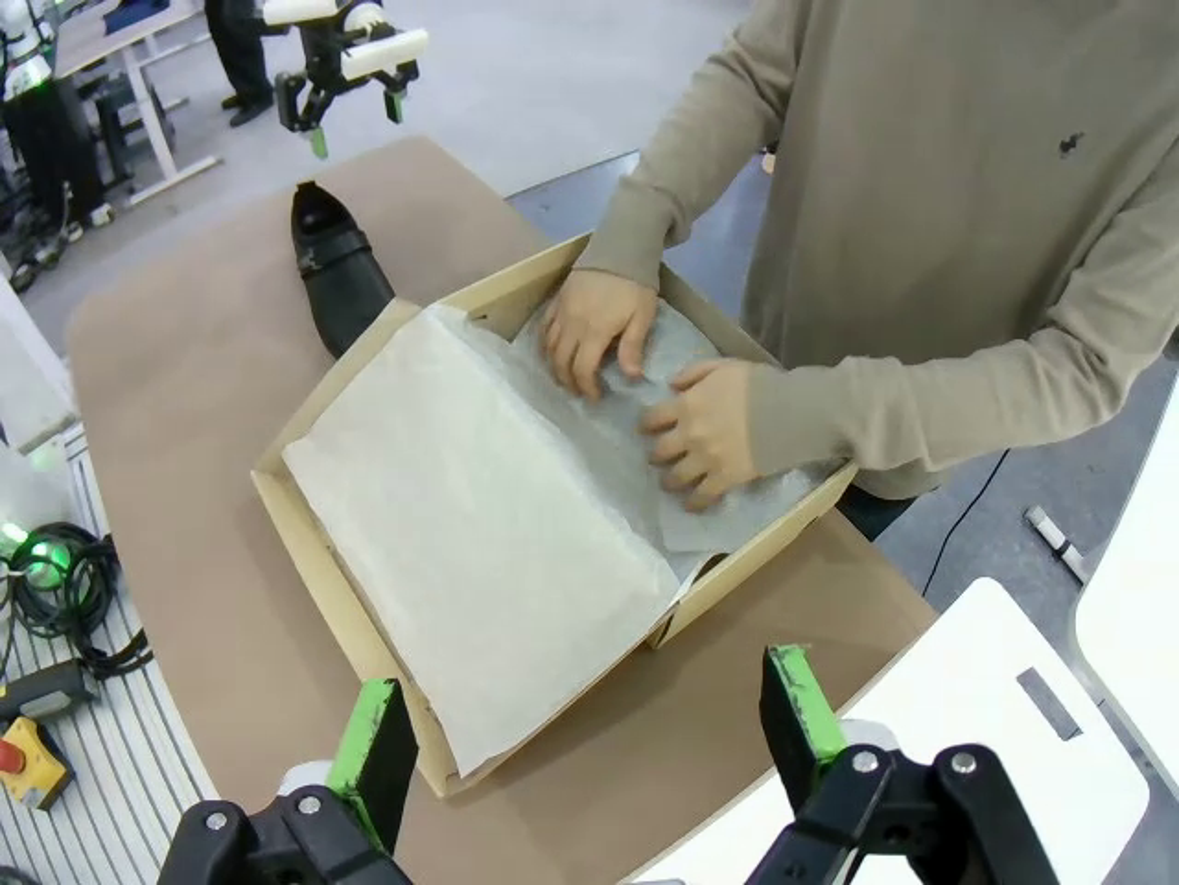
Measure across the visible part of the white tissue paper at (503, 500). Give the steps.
True span ≈ 37.5 cm
Endpoints: (376, 613), (695, 330)
Apparent span = √((695 - 376)² + (613 - 330)²) = 426 px
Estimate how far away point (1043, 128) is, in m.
0.352
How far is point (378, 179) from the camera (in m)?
0.849
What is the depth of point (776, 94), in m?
0.542
